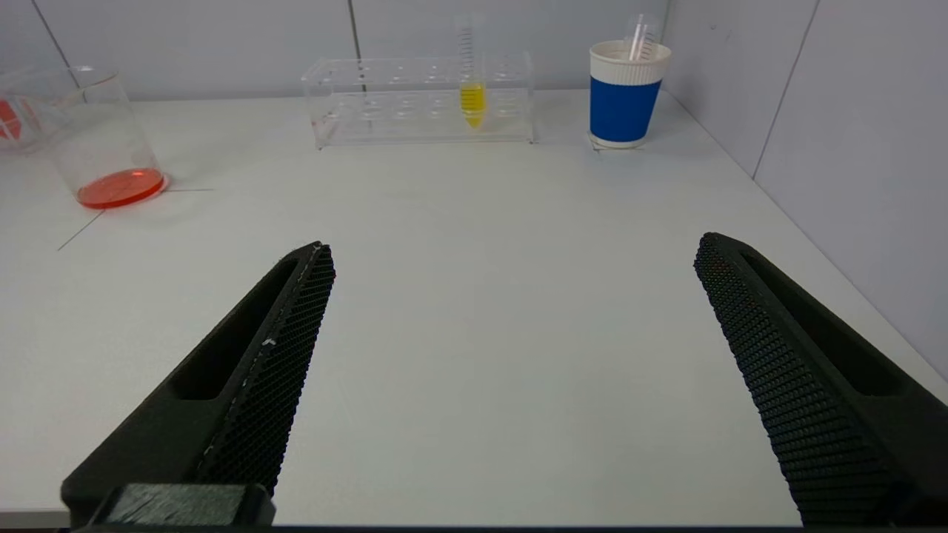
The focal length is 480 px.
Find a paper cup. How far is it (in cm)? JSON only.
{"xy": [623, 80], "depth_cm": 45.2}
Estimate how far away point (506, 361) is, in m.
0.276
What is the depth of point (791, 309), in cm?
9.5
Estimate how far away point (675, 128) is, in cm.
53.7
